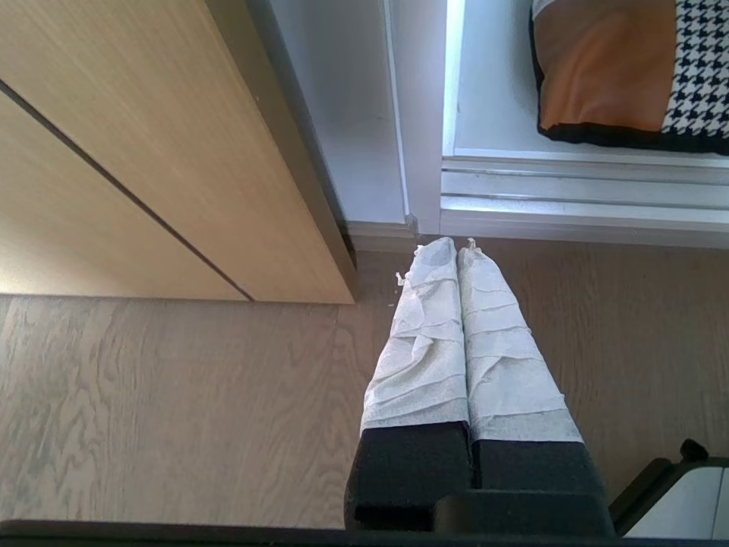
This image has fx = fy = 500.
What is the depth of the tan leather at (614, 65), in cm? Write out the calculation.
True span ≈ 17.2 cm
Opposite edges: (540, 65), (673, 65)
Apparent span = 673 - 540 = 133 px
Depth = focal length × true span / apparent span = 500 × 17.2 / 133 = 64.7 cm
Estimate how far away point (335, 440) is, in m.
0.692
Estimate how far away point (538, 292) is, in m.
0.766
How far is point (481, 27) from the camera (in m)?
0.862
